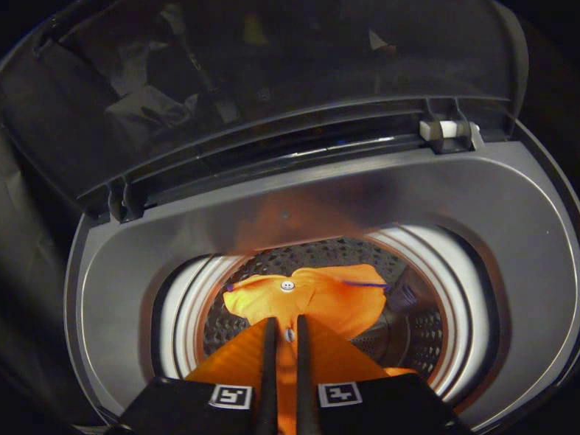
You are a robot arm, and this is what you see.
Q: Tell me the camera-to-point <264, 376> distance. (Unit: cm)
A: 7.4
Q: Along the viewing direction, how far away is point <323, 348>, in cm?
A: 9.7
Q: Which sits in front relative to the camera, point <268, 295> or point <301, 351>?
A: point <301, 351>
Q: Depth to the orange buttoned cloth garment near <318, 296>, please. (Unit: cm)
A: 14.2
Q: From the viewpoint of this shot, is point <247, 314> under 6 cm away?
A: No
